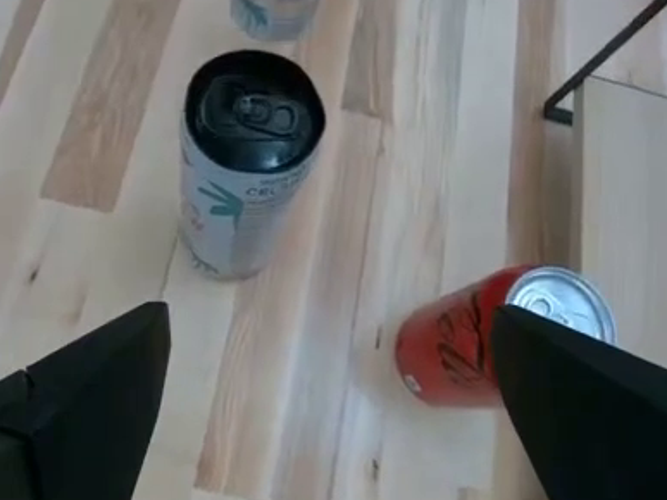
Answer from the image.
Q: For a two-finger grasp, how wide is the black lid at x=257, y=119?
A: Maybe 0.053 m.
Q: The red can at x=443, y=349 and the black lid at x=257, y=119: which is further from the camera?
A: That's the red can.
